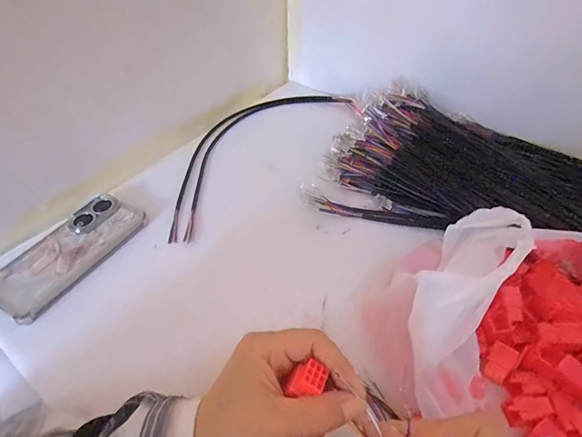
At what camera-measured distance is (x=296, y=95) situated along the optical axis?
2.120 feet

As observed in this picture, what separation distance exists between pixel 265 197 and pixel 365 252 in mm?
138

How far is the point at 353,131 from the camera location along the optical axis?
19.51 inches

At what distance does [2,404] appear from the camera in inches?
12.46

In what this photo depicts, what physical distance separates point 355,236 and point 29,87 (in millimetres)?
348

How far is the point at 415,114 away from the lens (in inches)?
20.22

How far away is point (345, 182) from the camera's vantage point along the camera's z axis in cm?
50.1

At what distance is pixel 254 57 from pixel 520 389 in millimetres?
553

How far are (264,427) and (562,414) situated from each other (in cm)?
23.7

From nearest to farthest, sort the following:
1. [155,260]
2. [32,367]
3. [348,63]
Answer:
[32,367] < [155,260] < [348,63]

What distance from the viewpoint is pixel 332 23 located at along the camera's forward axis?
2.175ft

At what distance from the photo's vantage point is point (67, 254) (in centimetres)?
40.2

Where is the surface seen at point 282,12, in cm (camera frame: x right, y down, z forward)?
(-1.4, -32.1, 61.7)

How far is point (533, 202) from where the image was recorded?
476 millimetres

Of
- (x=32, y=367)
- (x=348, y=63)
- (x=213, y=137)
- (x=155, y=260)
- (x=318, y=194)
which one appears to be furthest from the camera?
(x=348, y=63)

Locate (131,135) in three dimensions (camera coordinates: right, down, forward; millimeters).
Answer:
(-211, -109, 508)

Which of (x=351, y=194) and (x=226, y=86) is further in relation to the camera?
(x=226, y=86)

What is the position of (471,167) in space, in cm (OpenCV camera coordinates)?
(22.0, -6.3, 50.0)

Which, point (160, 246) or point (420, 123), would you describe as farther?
point (420, 123)

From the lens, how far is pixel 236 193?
0.48 metres

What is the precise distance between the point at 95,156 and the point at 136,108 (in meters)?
0.08

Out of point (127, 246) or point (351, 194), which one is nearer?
point (127, 246)

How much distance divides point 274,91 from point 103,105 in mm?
302
